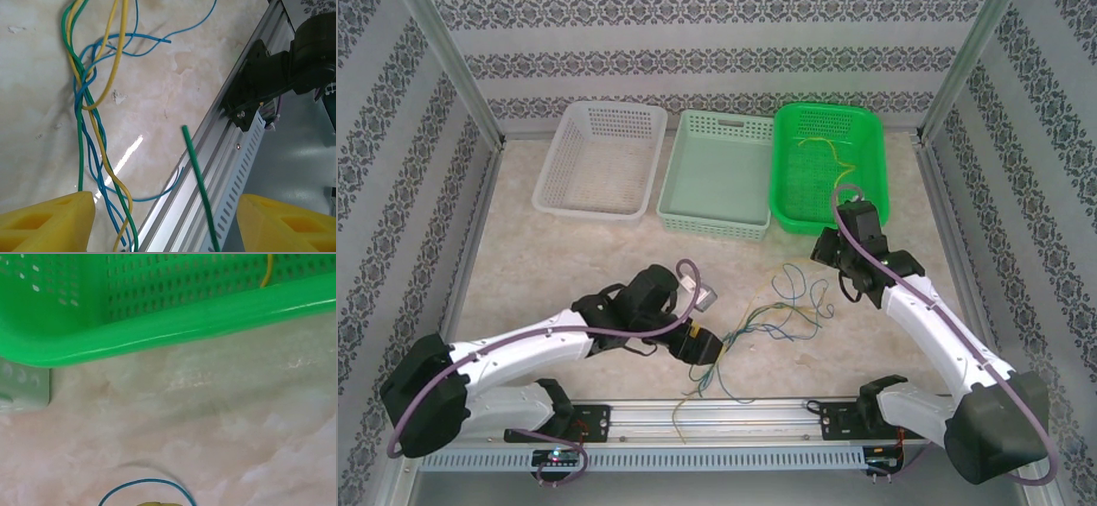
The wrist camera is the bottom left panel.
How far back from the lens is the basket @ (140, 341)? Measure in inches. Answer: 6.3 inches
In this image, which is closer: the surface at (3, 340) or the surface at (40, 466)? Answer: the surface at (3, 340)
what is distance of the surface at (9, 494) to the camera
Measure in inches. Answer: 10.6 inches
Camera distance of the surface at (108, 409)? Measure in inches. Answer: 10.4 inches
